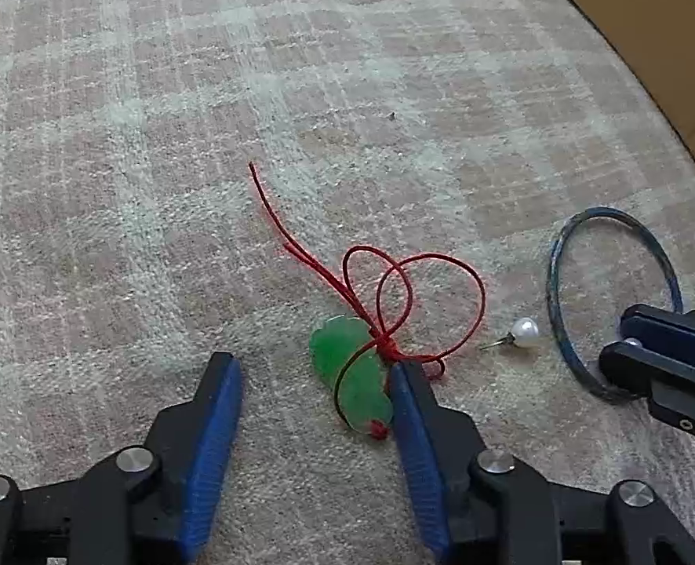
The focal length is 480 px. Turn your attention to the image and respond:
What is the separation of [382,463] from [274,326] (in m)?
0.046

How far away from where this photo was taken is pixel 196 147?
0.138 m

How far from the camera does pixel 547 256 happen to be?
0.153 metres

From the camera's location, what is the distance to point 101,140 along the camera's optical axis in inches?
5.18

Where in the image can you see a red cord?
(412, 285)

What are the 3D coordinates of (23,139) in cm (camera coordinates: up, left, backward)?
(4.5, 10.4, -12.5)

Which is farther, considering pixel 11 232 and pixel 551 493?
pixel 11 232

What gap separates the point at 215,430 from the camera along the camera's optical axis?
92 millimetres

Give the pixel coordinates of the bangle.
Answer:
[555,255]

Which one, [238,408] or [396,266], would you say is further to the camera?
[396,266]

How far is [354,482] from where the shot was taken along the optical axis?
4.54 inches

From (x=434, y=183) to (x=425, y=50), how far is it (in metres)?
0.065

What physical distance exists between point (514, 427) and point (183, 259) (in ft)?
0.341

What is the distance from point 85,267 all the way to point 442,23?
171mm

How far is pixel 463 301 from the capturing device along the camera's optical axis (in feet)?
0.457

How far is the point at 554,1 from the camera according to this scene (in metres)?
0.221

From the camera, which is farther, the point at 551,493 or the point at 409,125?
the point at 409,125

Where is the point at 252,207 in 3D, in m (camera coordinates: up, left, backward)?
(0.021, 0.027, -0.135)

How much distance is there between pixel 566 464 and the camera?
0.128 meters
